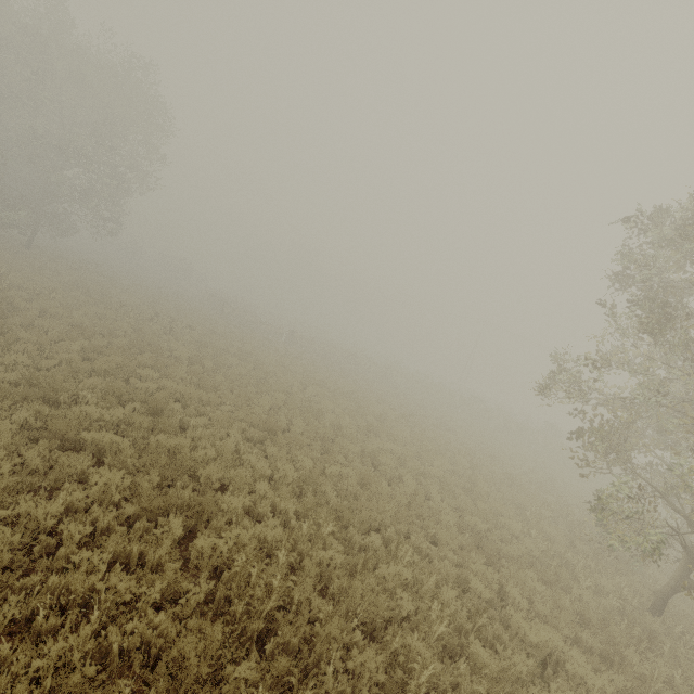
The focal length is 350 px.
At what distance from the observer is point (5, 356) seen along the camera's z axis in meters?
9.11

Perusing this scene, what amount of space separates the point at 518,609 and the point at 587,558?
4.85 metres

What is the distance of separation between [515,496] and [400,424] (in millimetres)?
6378

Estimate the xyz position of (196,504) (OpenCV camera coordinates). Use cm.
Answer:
(-285, 300, 659)

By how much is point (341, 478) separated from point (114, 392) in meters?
7.15

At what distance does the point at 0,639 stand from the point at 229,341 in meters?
19.5

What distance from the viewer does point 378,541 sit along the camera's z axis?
772 cm

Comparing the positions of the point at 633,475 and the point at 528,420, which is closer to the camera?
the point at 633,475

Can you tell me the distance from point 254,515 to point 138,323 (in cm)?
1449

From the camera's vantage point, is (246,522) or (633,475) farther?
(633,475)

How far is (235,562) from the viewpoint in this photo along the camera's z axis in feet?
18.3

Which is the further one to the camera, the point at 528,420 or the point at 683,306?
the point at 528,420

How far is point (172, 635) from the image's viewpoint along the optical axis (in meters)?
4.04

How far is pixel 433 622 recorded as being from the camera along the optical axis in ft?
19.4

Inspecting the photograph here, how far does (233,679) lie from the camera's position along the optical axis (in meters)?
4.31

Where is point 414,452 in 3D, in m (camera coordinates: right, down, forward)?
(3.02, 4.72, 15.48)

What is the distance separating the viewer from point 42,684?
3.28 meters

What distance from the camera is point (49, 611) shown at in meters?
4.19

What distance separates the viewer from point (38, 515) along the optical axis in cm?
493

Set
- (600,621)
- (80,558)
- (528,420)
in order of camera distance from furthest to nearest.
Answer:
(528,420), (600,621), (80,558)

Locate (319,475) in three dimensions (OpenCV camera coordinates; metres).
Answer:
(-0.77, 3.56, 9.62)

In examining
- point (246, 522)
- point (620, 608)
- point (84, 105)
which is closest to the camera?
point (246, 522)
